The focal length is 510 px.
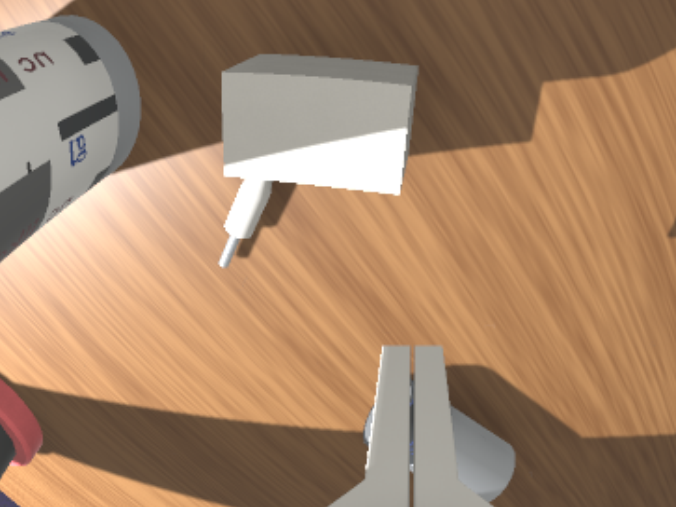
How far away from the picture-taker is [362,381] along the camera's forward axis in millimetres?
218

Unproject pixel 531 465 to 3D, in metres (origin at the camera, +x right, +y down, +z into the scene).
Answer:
(0.096, 0.106, 0.229)

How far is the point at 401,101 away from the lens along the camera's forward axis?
4.88 inches

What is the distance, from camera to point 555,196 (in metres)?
0.16

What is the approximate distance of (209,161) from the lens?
178mm

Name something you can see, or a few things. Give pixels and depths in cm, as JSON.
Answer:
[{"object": "plug", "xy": [244, 215], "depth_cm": 17.4}, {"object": "block", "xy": [319, 122], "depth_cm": 13.1}]

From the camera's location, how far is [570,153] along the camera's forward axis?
0.496ft

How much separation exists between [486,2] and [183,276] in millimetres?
153

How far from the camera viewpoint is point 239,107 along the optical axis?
133 mm

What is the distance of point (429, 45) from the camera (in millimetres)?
144

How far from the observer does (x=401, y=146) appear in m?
0.13

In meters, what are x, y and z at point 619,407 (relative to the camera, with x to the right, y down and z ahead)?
(0.126, 0.069, 0.200)
